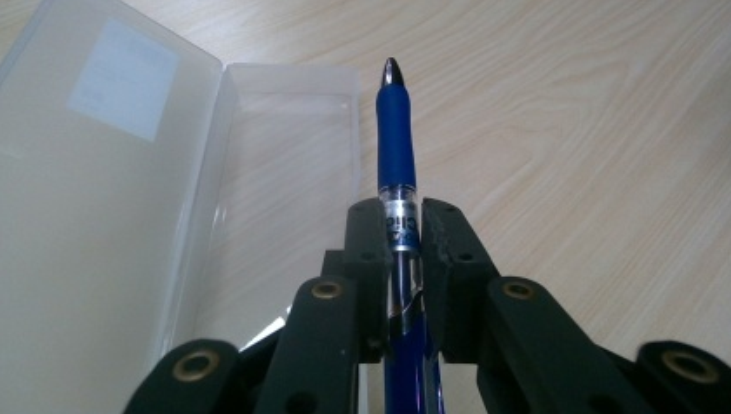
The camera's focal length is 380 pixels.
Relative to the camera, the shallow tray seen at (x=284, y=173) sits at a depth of 7.6 in.
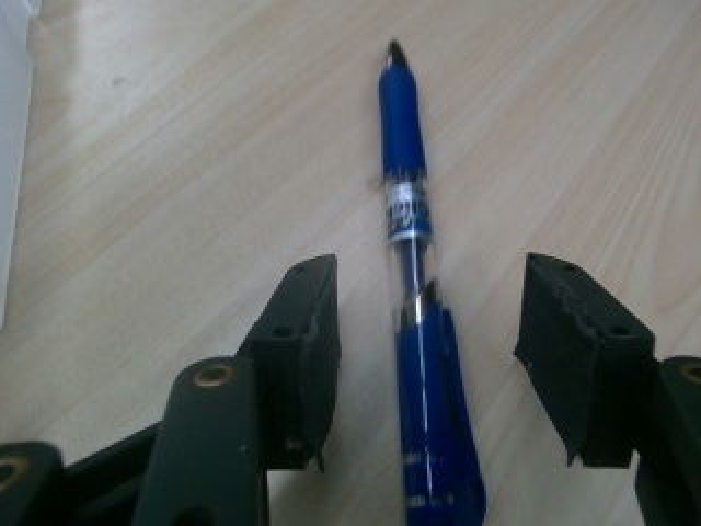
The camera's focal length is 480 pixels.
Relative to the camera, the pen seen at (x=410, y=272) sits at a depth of 4.6 in.
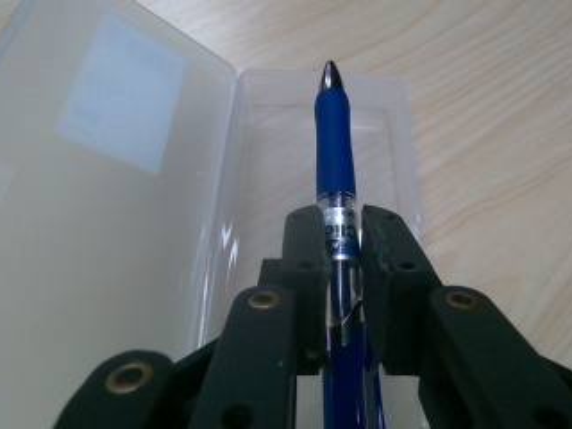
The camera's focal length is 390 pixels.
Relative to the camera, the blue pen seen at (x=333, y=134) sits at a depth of 4.5 in.
